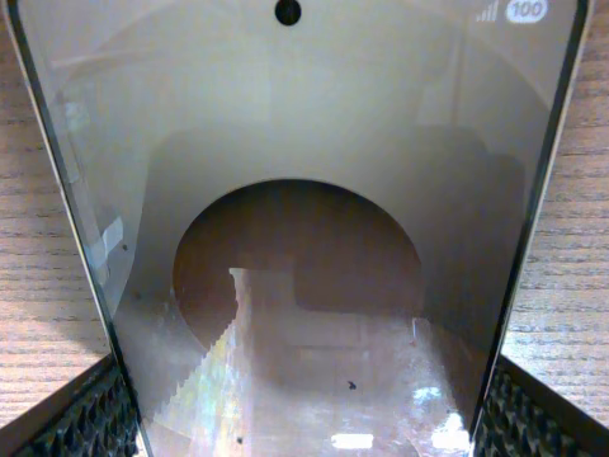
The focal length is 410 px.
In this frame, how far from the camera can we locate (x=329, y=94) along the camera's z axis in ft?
0.22

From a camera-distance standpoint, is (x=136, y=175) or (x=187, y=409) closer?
(x=136, y=175)

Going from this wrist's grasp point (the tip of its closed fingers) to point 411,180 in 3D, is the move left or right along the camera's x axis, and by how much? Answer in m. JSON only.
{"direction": "right", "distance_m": 0.017}

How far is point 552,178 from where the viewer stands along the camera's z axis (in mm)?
72

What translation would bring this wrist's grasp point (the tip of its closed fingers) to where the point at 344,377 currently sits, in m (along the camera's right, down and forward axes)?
(0.007, -0.001, -0.005)

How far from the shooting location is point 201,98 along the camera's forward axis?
67mm

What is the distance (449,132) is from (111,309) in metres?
0.07

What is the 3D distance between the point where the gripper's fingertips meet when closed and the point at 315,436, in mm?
15

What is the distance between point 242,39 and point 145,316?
0.06 m

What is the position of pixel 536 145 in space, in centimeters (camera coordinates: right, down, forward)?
(4.0, -1.4, 6.9)

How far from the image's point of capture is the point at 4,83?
68 mm

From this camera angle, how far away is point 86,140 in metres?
0.07

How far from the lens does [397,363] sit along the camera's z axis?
8.9 cm

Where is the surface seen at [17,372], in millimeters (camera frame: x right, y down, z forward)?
(-69, 35, 100)

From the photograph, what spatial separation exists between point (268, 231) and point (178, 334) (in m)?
0.03

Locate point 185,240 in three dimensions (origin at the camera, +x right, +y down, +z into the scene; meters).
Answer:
(-0.022, 0.002, 0.078)

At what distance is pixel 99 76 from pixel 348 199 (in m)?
0.04

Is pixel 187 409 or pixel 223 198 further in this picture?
pixel 187 409

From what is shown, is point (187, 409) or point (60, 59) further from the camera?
point (187, 409)

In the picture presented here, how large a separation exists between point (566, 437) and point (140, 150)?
0.270 feet

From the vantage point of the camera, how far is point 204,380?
0.09 meters

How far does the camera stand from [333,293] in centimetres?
8.2

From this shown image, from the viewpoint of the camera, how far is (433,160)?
7.1 centimetres
